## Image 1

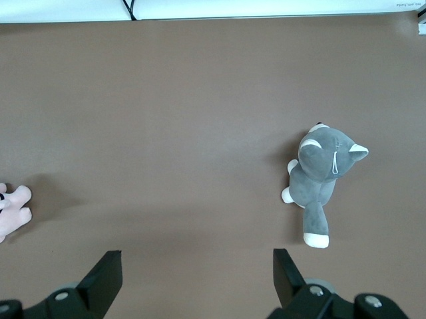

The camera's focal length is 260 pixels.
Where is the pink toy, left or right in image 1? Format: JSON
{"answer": "left"}
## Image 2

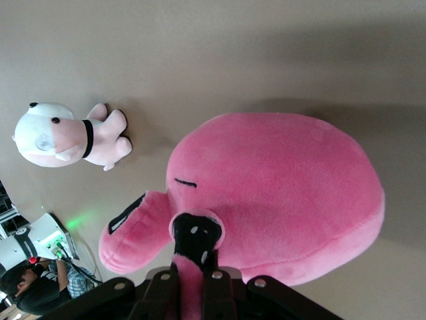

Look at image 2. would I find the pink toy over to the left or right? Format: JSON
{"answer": "right"}
